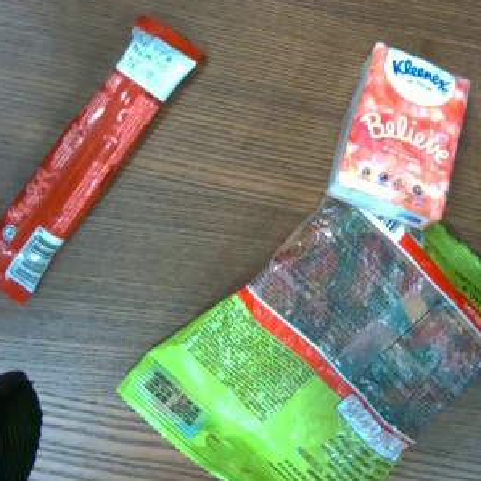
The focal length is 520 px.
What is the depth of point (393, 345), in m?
0.26
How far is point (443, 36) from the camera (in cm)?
27.2
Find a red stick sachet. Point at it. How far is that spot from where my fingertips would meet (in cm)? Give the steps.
Where the fingertips would meet: pixel (296, 399), depth: about 9.5 cm
Red stick sachet: pixel (8, 259), depth: about 25.2 cm
Forward = object depth - fingertip depth = 25.2 - 9.5 = 15.7 cm
Right of the fingertips: about -14.1 cm
Down from the fingertips: about -1.2 cm
Distance = sqrt(forward^2 + right^2 + down^2) = sqrt(15.7^2 + (-14.1)^2 + (-1.2)^2) = 21.1 cm
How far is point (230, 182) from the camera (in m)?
0.27
